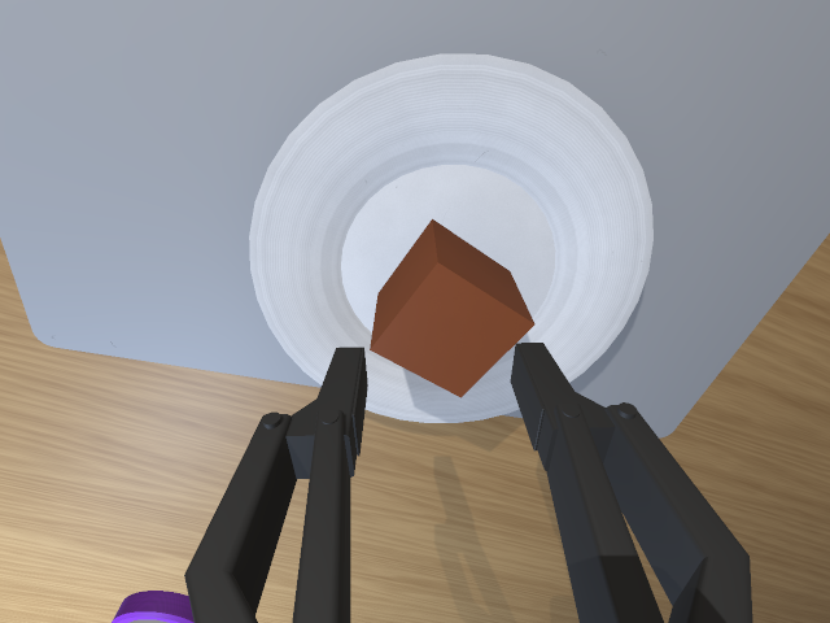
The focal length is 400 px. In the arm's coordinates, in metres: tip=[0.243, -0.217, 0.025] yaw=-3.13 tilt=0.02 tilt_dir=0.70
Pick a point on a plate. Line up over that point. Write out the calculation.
Plate: pixel (476, 181)
Where the gripper would land: (435, 322)
Offset right in the image: about 0.021 m
Offset up in the image: about 0.044 m
Image right, in the arm's axes = (cos(yaw), sin(yaw)) = (cos(-3.13), sin(-3.13)) = (-1.000, -0.012)
Image up, in the arm's axes = (-sin(yaw), cos(yaw)) = (0.012, -1.000)
Move = offset right * image right + offset up * image up = 0.021 * (-1.000, -0.012) + 0.044 * (0.012, -1.000) = (-0.020, -0.044) m
New position = tip + move = (0.243, -0.217) + (-0.020, -0.044) = (0.223, -0.261) m
Length of the move = sqrt((-0.020)^2 + (-0.044)^2) = 0.048 m
Lined up to begin with (within 0.02 m)? 0.048 >= 0.02, so no
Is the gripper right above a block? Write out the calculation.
Block: pixel (448, 312)
Where the gripper would land: (435, 322)
Offset right in the image: about 0.005 m
Offset up in the image: about 0.005 m
Image right, in the arm's axes = (cos(yaw), sin(yaw)) = (cos(-3.13), sin(-3.13)) = (-1.000, -0.012)
Image up, in the arm's axes = (-sin(yaw), cos(yaw)) = (0.012, -1.000)
Move = offset right * image right + offset up * image up = 0.005 * (-1.000, -0.012) + 0.005 * (0.012, -1.000) = (-0.005, -0.005) m
New position = tip + move = (0.243, -0.217) + (-0.005, -0.005) = (0.238, -0.222) m
Length of the move = sqrt((-0.005)^2 + (-0.005)^2) = 0.007 m
Lined up (within 0.02 m)? 0.007 < 0.02, so yes
